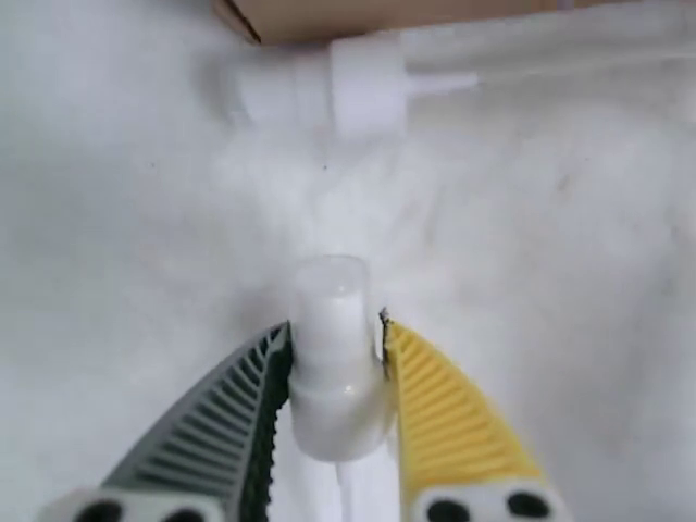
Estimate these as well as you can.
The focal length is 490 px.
Between the surface at (x=600, y=486) and the surface at (x=618, y=65), the more distant from the lens is the surface at (x=600, y=486).
The depth at the surface at (x=143, y=328) is 16.9 centimetres.
The surface at (x=33, y=158) and the surface at (x=179, y=121) are 4.8 centimetres apart.
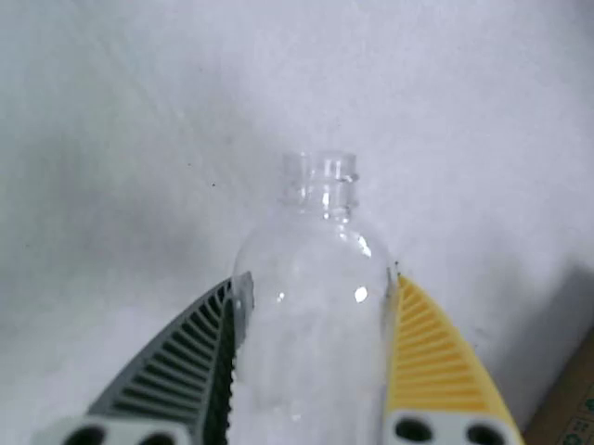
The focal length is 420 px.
Between the surface at (x=563, y=233) and the surface at (x=454, y=424), the more distant from the lens is the surface at (x=563, y=233).
The depth at the surface at (x=542, y=42) is 24.6 centimetres.
The surface at (x=454, y=424) and the surface at (x=37, y=386) are 12.9 centimetres apart.
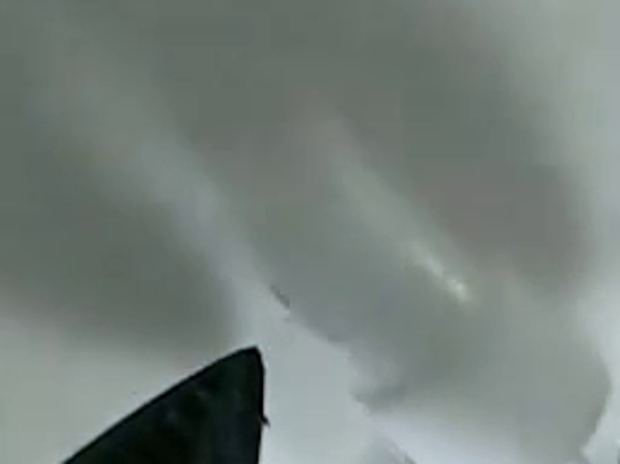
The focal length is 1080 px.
The depth at the surface at (x=350, y=10) is 12.1 centimetres.
The surface at (x=221, y=395) and the surface at (x=386, y=125) are 3.7 centimetres apart.
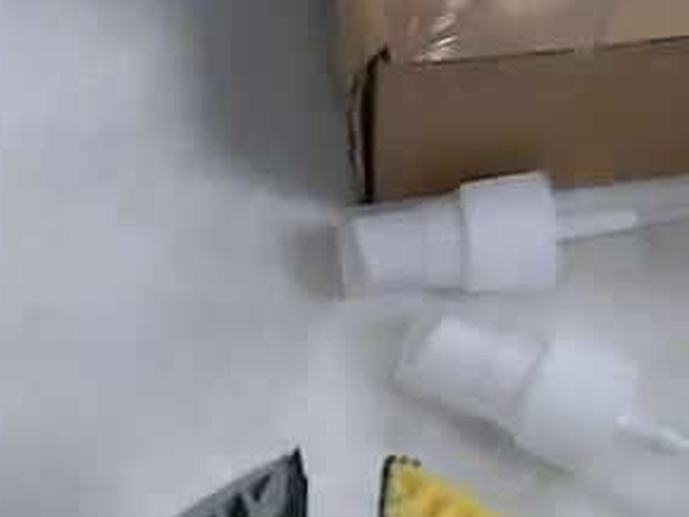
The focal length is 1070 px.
The depth at the surface at (x=103, y=146) is 25.3 centimetres.
The surface at (x=187, y=480) and the surface at (x=320, y=94) are 9.5 centimetres apart.
